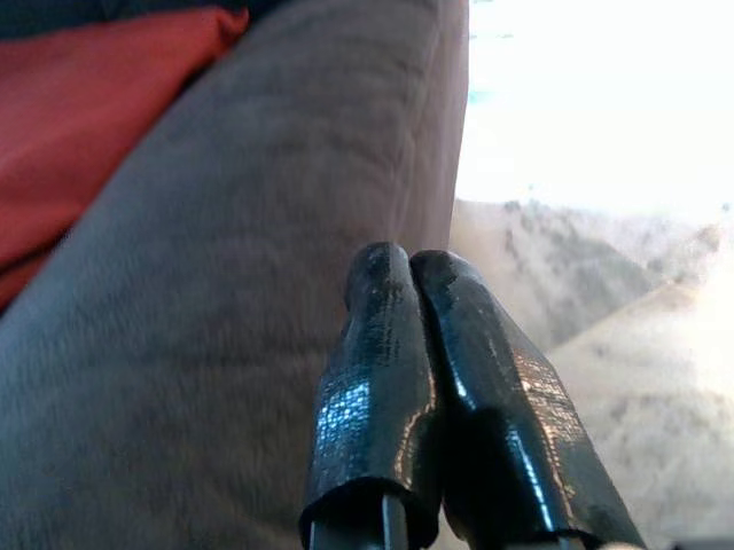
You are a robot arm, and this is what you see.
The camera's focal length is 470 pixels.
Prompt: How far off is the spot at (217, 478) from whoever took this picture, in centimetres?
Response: Roughly 14.6 cm.

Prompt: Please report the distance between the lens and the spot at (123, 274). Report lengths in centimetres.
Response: Roughly 20.4 cm.

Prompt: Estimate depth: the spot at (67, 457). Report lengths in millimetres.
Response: Roughly 148 mm.

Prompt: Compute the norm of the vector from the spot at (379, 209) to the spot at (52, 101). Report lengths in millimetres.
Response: Roughly 294 mm.

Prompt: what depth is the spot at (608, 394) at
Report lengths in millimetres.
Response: Roughly 651 mm.

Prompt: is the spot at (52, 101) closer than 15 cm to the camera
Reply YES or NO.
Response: NO.

